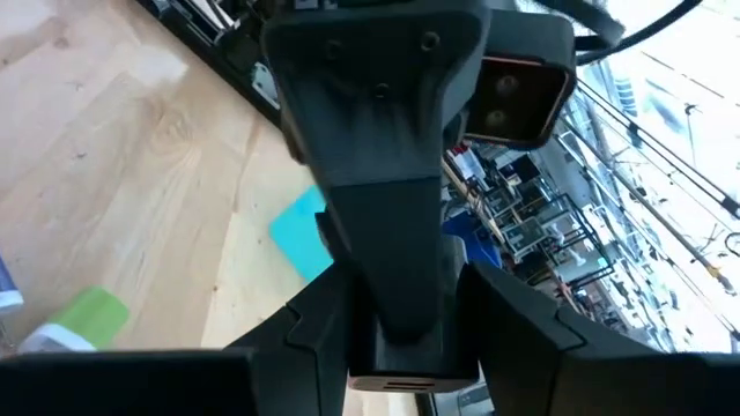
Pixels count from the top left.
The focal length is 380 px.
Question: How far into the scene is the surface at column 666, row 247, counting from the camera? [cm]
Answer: 431.7 centimetres

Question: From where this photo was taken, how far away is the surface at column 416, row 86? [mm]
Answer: 96 millimetres

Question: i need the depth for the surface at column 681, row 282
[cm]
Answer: 417.9 centimetres

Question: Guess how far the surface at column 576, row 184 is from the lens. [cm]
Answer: 536.7 centimetres

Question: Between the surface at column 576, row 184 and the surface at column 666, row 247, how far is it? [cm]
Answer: 141.3 centimetres

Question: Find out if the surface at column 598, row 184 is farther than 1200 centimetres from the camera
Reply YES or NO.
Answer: NO

